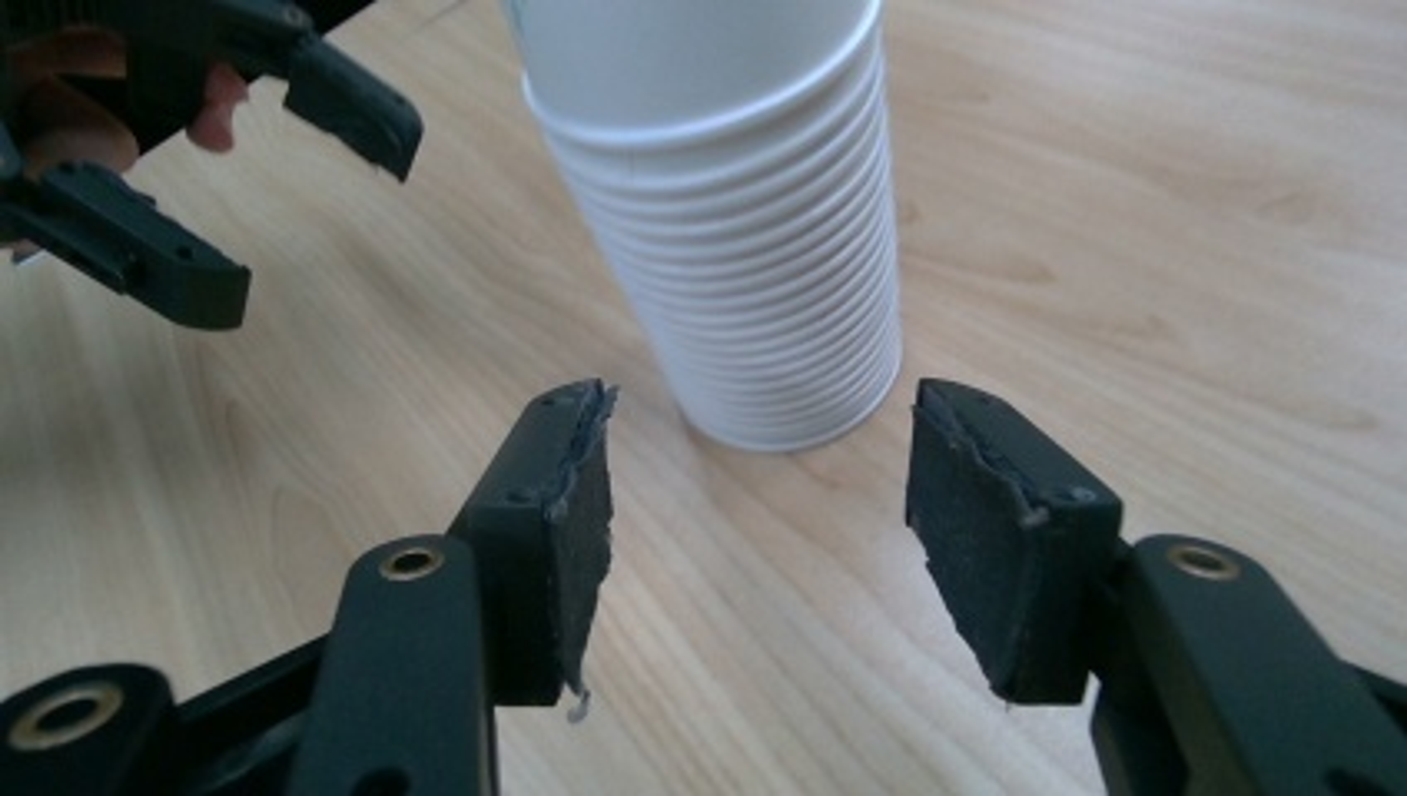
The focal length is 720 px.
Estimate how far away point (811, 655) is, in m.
0.18
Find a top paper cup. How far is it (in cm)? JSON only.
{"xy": [662, 71], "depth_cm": 11.7}
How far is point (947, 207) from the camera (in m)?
0.25
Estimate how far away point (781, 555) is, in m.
0.19
